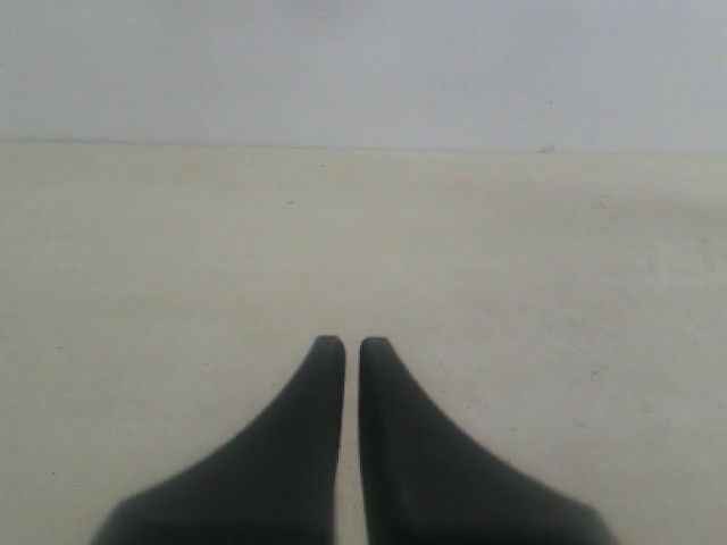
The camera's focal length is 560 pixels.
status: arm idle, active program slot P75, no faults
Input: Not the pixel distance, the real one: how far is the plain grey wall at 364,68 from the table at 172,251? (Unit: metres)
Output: Roughly 0.291 m.
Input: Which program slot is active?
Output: The active program slot is P75.
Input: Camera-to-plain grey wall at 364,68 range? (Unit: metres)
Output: Roughly 0.610 m.
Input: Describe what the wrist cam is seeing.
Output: Two dark gripper fingers point out over an empty pale beige surface with a few small dark marks, with a plain light grey band behind it.
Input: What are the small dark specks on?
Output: mostly the pale beige surface
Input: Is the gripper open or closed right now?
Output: It's nearly closed, with just a narrow gap between the fingertips.
